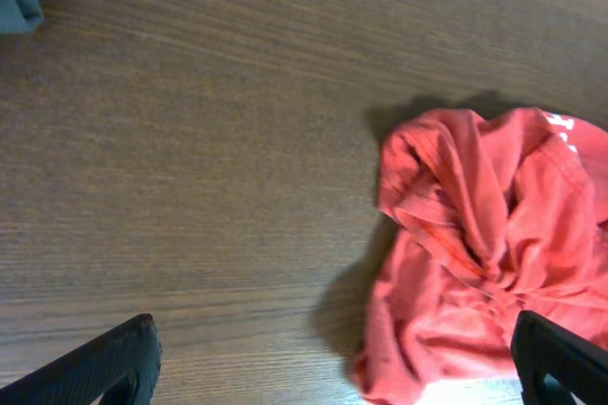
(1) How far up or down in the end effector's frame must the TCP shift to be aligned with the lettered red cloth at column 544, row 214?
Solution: Move the gripper 0.059 m down.
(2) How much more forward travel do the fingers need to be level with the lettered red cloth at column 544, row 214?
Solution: 0.178 m ahead.
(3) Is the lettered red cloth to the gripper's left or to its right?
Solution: Right.
